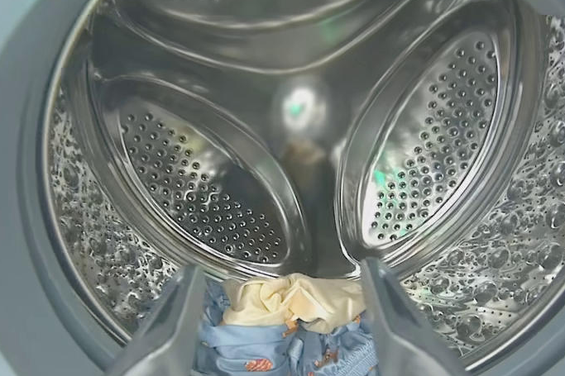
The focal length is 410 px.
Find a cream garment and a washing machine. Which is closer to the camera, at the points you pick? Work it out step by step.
Cream garment: at (323, 302), depth ≈ 35.3 cm
Washing machine: at (462, 40), depth ≈ 40.9 cm
Compare the depths: 35.3 < 40.9
Closer: cream garment
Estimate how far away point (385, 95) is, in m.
0.44
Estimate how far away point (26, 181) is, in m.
0.17
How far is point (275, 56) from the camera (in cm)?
41.2
